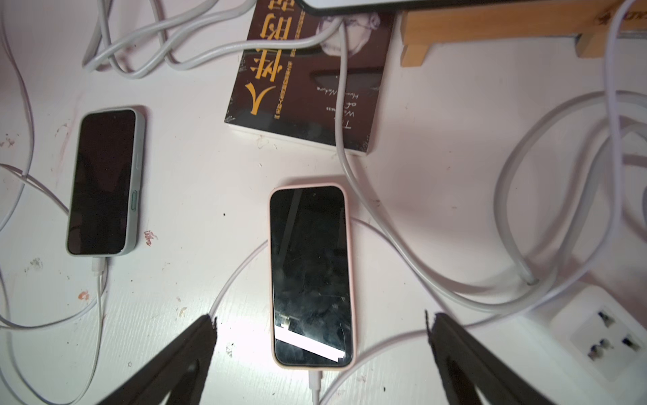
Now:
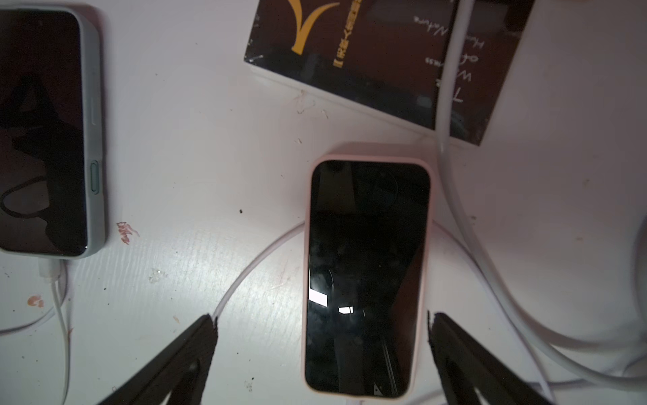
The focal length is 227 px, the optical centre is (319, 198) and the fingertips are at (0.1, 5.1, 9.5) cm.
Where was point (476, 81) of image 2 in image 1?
[357, 116]
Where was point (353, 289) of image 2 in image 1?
[303, 277]
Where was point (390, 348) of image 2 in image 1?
[334, 320]
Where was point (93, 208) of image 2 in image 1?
[131, 221]
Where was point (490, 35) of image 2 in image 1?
[360, 90]
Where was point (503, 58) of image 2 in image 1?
[371, 101]
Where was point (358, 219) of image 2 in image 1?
[301, 224]
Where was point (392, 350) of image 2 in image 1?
[336, 322]
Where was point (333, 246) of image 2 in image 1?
[286, 246]
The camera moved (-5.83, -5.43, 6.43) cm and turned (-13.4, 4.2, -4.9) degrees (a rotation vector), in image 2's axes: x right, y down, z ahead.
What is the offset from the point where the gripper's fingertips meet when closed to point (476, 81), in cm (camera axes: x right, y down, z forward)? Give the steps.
Same point in image 1: (357, 116)
Lens distortion: small
With the camera's turn undone = (357, 116) rotated by (13.4, -4.2, 4.9) degrees = (354, 54)
Shift in x = 354 - 476 = -122 px
Pixels from centre = 354 - 319 = 35 px
Depth = (focal length × move right - pixels from centre × move ahead) / shift = (227 × (-5.83) - 35 × 6.43) / (-122) = (-1323.41 - 225.05) / (-122) = -1548.46 / (-122) = 12.7 cm
Right of the camera ≈ 8.9 cm
Down from the camera ≈ -6.0 cm
Offset = (right, down, depth) - fingertips = (8.9, -6.0, 12.7) - (0.1, 5.1, 9.5) = (8.8, -11.1, 3.2) cm
Between the fingers? no
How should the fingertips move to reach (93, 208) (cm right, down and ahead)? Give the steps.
Same point in image 1: (131, 221)
Lens distortion: small
With the camera's turn undone = (131, 221) rotated by (13.4, -4.2, 4.9) degrees = (99, 149)
Shift in y = 149 - 208 = -59 px
Pixels from centre = 149 - 198 = -49 px
Depth = (focal length × move down - pixels from centre × move ahead) / shift = (227 × (-5.43) - (-49) × 6.43) / (-59) = (-1232.61 - (-315.07)) / (-59) = -917.54 / (-59) = 15.6 cm
Right of the camera = (x - centre x) × depth / focal length = (93 - 319) × 15.6 / 227 = -15.5 cm
Down from the camera = (y - centre y) × depth / focal length = (208 - 198) × 15.6 / 227 = 0.7 cm
Offset = (right, down, depth) - fingertips = (-15.5, 0.7, 15.6) - (0.1, 5.1, 9.5) = (-15.6, -4.4, 6.1) cm
Between the fingers? no
